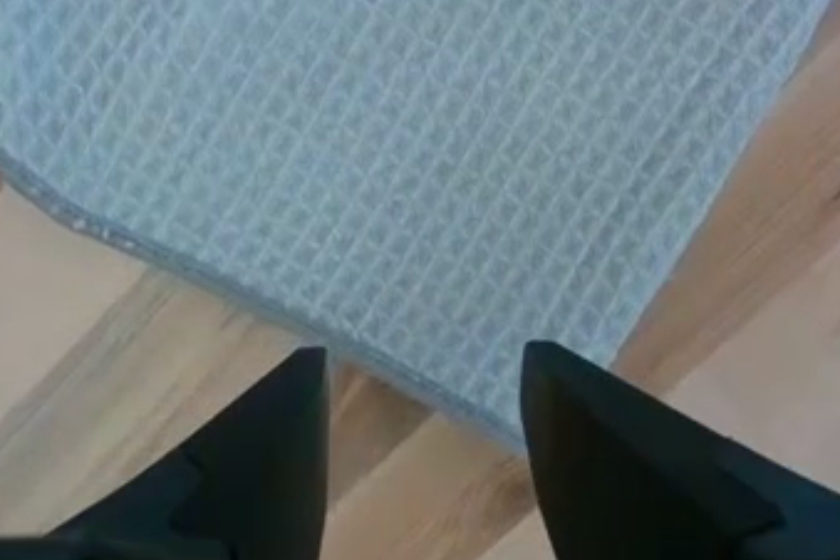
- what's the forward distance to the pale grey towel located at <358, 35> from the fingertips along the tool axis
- 4.7 inches
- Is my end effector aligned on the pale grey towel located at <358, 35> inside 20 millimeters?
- No
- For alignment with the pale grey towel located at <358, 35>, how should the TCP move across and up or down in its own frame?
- Left by 0.3 inches, then up by 1.3 inches
